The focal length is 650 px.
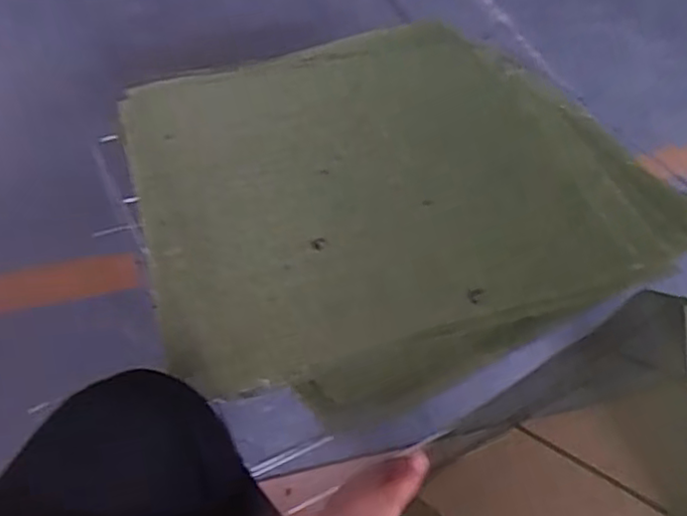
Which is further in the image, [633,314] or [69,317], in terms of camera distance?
[69,317]

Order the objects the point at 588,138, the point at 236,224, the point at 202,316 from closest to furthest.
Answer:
1. the point at 202,316
2. the point at 236,224
3. the point at 588,138

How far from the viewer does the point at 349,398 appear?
1.732 feet

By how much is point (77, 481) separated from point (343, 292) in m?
0.26

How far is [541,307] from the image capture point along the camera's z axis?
584 millimetres

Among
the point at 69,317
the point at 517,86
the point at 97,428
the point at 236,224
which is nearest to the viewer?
the point at 97,428

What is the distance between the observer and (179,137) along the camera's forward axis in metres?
0.75

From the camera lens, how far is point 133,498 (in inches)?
18.30

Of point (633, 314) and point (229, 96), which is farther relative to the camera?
point (229, 96)

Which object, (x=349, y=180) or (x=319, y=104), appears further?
(x=319, y=104)

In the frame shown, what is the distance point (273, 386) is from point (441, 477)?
44.3 centimetres

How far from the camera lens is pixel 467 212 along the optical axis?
0.66 m

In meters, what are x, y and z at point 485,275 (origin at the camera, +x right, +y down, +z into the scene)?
(0.134, 0.017, 0.602)

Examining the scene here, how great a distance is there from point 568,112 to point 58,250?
36.41 inches

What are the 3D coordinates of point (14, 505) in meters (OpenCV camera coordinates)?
(-0.211, 0.160, 0.433)

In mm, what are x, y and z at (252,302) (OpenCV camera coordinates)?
(-79, 40, 581)

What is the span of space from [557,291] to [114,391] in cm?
38.6

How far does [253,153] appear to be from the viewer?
74.4 cm

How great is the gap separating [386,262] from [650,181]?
0.32m

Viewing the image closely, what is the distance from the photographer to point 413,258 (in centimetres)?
62.3

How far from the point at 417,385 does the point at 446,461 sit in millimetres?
386

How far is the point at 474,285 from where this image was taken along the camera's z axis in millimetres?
594

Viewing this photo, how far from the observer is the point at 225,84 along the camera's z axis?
2.685ft
